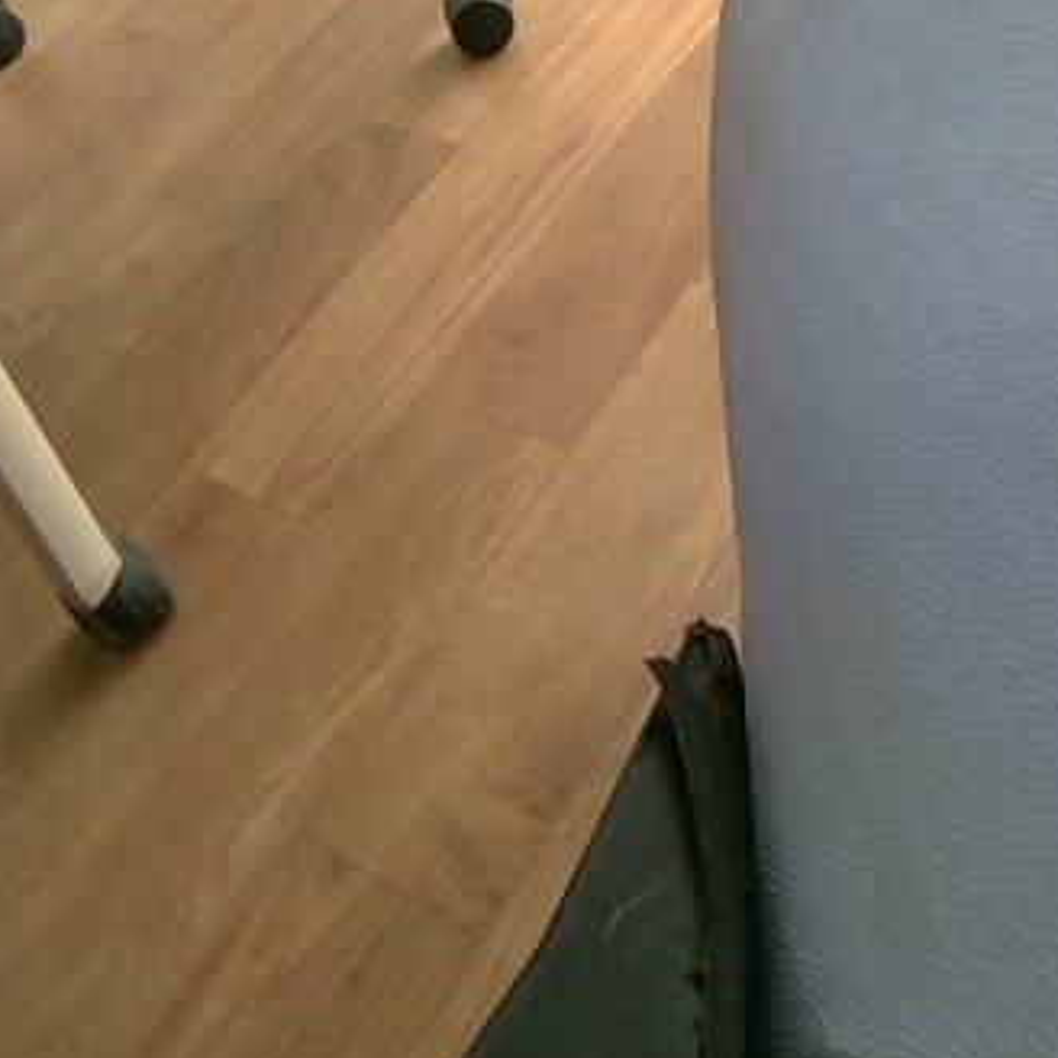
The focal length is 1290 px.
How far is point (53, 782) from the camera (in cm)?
65.6
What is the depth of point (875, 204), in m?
0.071
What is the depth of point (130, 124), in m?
1.030
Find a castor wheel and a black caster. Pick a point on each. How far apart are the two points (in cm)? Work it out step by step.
Castor wheel: at (482, 8), depth ≈ 96.4 cm
Black caster: at (137, 608), depth ≈ 68.7 cm
Gap across the image ≈ 43.2 cm
Depth gap = 96.4 - 68.7 = 27.7 cm
Straight-line distance = sqrt(gap across the image^2 + depth gap^2) = sqrt(43.2^2 + 27.7^2) = 51.3 cm
